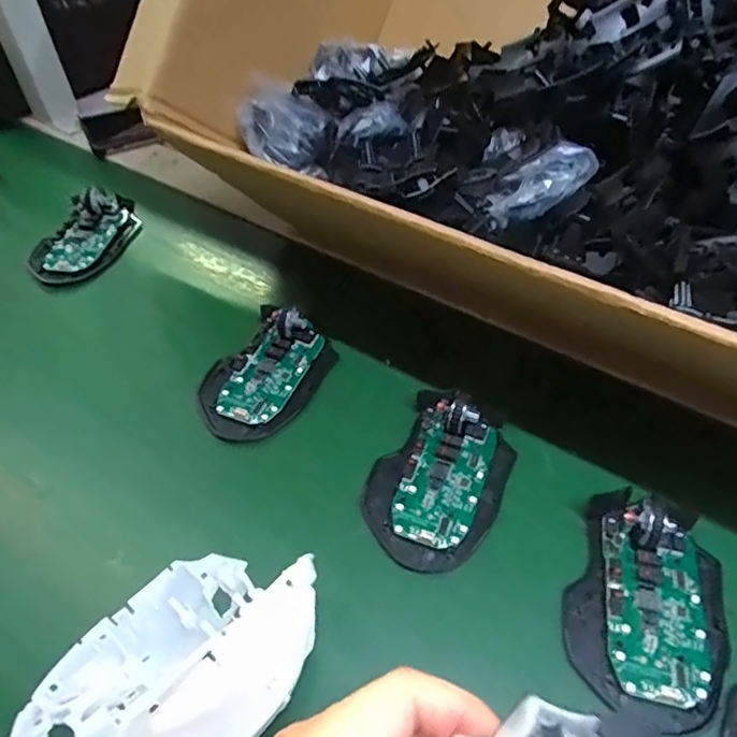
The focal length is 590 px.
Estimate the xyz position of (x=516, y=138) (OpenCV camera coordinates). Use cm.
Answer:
(9.8, -15.3, 39.4)

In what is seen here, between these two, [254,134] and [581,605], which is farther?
[254,134]

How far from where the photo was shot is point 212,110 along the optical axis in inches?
16.56

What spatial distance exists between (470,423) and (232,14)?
1.008ft

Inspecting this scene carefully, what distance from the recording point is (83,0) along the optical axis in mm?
789

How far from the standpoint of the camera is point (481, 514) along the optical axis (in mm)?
334

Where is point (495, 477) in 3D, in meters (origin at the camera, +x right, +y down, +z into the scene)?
(0.075, 0.064, 0.351)

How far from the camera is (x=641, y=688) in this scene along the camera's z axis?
27.1 cm

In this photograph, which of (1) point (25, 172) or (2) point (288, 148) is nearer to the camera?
(2) point (288, 148)

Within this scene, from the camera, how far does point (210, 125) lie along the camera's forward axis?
0.431m

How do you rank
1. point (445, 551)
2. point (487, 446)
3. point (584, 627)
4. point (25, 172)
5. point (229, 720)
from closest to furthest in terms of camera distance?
point (229, 720)
point (584, 627)
point (445, 551)
point (487, 446)
point (25, 172)

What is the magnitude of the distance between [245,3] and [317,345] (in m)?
0.233

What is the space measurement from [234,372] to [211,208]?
0.286 m

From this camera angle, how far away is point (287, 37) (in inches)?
17.61

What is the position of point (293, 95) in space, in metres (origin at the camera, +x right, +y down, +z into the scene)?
(-0.055, -0.202, 0.439)

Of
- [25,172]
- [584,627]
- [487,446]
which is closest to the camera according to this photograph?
[584,627]

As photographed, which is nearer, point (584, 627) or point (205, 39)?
point (584, 627)

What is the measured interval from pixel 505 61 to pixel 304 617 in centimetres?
36.5

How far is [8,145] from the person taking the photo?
25.01 inches

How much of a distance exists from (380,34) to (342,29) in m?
0.049

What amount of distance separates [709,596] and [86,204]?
0.552 metres

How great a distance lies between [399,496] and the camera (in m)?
0.341

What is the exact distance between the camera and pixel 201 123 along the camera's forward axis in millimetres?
421
